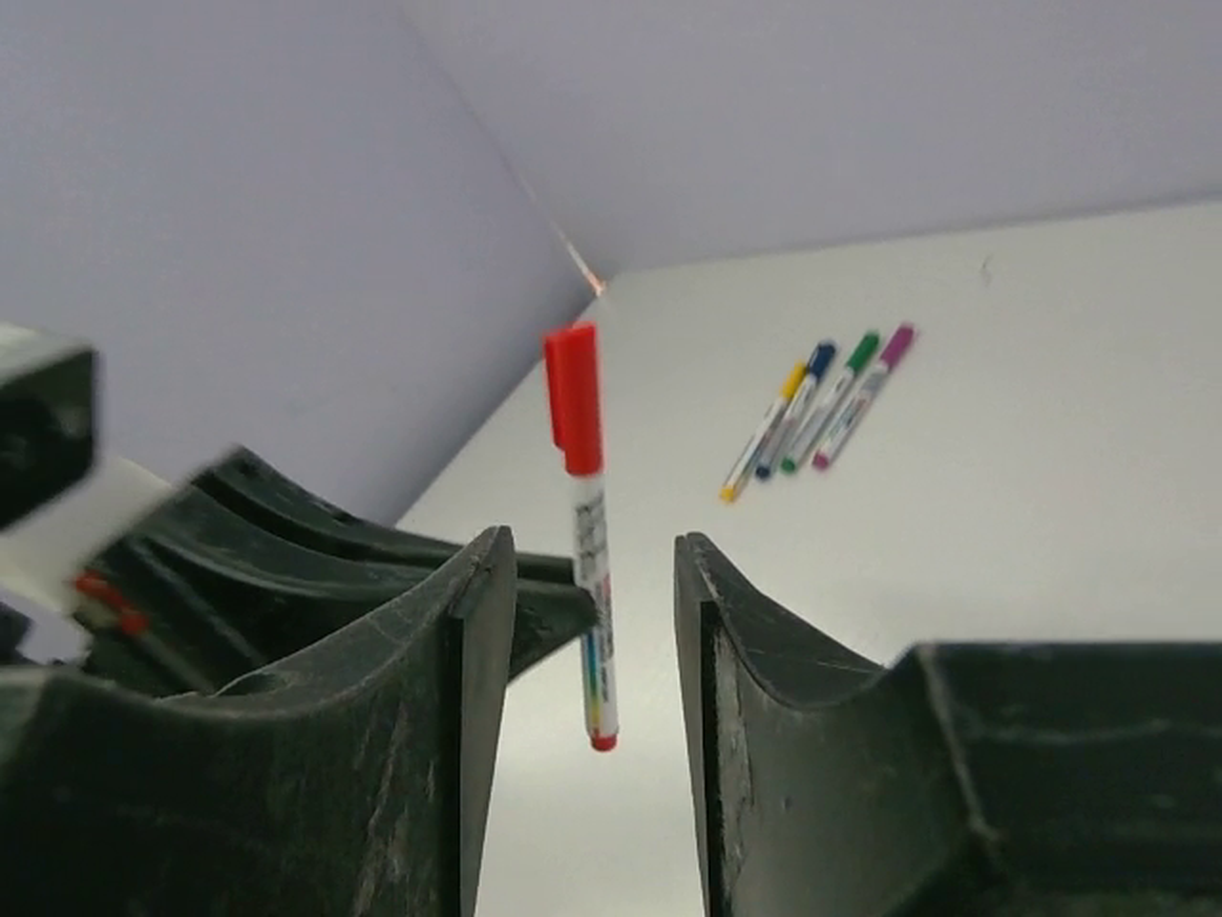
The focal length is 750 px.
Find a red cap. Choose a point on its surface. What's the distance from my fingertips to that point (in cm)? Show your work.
Where the fingertips would meet: at (609, 538), depth ≈ 14.9 cm
Red cap: at (569, 352), depth ≈ 19.4 cm
Ahead = object depth − fingertip depth = 19.4 − 14.9 = 4.5 cm
Right of the fingertips ≈ -1.1 cm
Down from the fingertips ≈ -4.3 cm
Total distance = √(ahead² + right² + down²) = √(4.5² + (-1.1)² + (-4.3)²) = 6.3 cm
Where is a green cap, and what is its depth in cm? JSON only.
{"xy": [867, 344], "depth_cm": 57.8}
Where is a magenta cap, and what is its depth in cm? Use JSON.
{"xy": [905, 333], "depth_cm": 56.5}
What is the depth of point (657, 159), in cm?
76.4
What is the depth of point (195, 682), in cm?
19.7
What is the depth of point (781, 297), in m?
0.71
